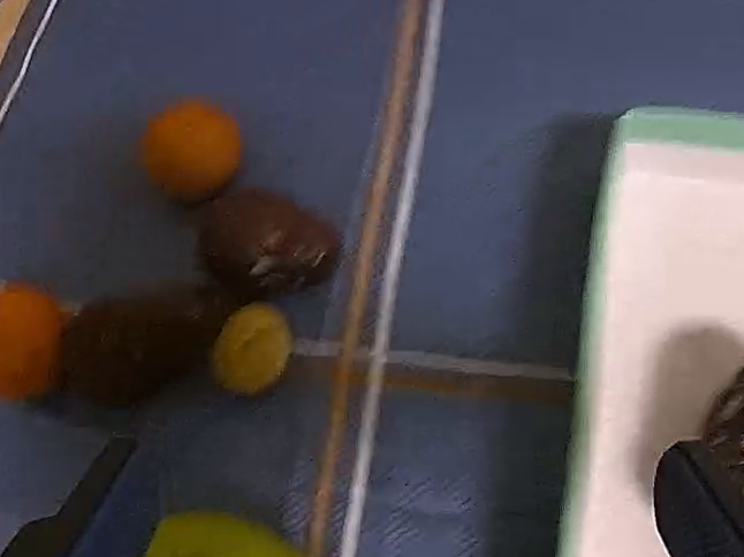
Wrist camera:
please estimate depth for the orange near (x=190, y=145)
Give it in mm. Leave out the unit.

232

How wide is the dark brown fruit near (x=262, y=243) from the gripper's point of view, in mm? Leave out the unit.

42

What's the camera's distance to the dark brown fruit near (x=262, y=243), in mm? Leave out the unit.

210

